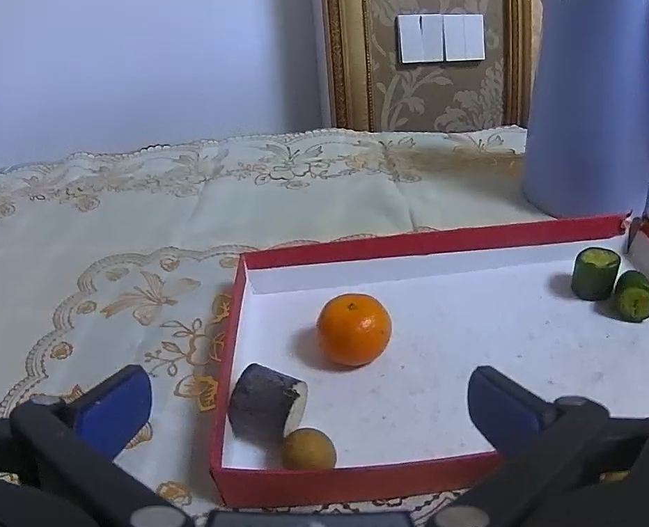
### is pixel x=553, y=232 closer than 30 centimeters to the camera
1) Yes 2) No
2

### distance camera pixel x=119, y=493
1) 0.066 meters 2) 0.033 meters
1

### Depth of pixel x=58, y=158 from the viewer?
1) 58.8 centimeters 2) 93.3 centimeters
2

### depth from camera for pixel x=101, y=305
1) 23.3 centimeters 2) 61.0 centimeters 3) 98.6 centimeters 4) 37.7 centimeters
4

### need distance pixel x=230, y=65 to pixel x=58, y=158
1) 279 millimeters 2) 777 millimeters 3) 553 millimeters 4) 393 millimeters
4

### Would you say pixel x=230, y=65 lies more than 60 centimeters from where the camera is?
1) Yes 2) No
1

